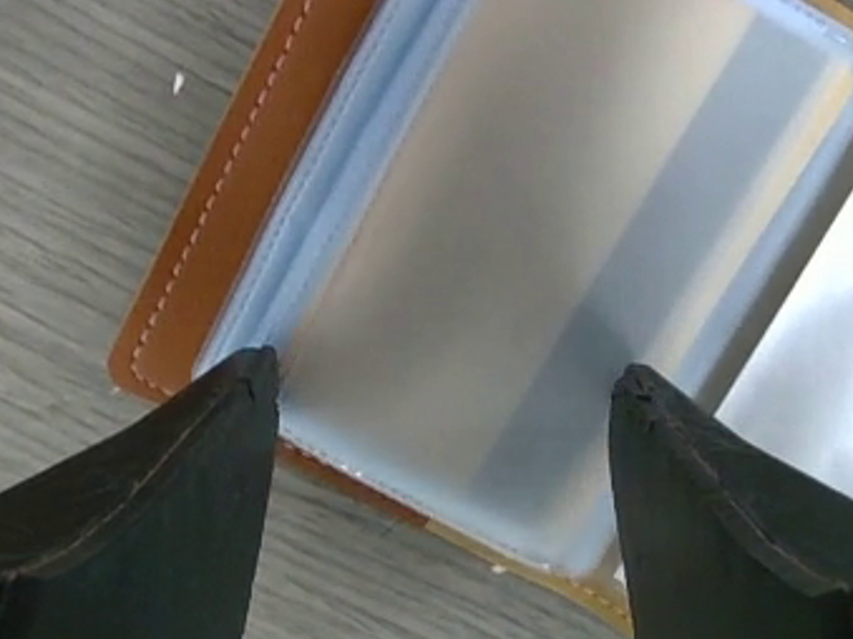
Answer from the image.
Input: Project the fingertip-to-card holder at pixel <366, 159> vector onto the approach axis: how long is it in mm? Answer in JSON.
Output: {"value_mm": 24}
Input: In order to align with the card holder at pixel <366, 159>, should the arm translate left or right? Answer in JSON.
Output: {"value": "left"}
